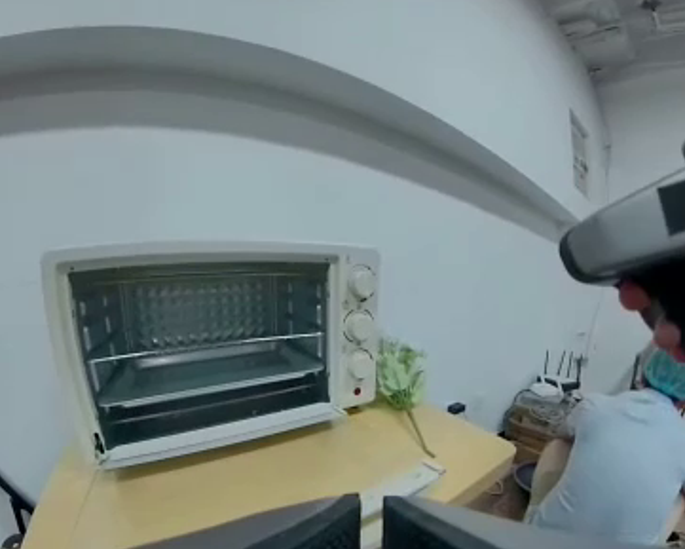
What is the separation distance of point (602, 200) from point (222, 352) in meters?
2.991

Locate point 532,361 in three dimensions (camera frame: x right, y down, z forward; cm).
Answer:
(126.4, 52.8, 159.7)

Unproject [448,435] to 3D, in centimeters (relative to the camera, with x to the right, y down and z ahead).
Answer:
(15.7, 23.4, 35.7)

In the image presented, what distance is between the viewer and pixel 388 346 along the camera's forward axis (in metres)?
0.519

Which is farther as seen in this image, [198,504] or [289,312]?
[289,312]

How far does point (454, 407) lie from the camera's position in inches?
45.50

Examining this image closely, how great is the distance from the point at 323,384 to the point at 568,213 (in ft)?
6.285

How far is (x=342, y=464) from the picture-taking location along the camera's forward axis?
11.93 inches

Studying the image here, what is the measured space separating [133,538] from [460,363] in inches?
50.56

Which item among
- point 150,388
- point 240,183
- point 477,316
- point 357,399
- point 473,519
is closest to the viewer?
point 473,519

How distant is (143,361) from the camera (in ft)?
1.528

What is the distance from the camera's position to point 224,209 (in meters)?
0.725

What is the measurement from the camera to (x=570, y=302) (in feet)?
6.215

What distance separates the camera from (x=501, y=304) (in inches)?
53.35

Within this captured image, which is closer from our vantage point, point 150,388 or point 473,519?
point 473,519

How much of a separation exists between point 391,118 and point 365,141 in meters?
0.114

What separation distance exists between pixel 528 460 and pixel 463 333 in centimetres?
86.6

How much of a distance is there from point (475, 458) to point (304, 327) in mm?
347

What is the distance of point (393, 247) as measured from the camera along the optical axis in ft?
3.251

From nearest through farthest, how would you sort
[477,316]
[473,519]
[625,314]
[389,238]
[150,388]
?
[473,519], [150,388], [389,238], [477,316], [625,314]

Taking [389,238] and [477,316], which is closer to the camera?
[389,238]

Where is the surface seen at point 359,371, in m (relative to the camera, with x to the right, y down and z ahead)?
(0.024, 0.145, 0.416)

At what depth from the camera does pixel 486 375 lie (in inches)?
51.77
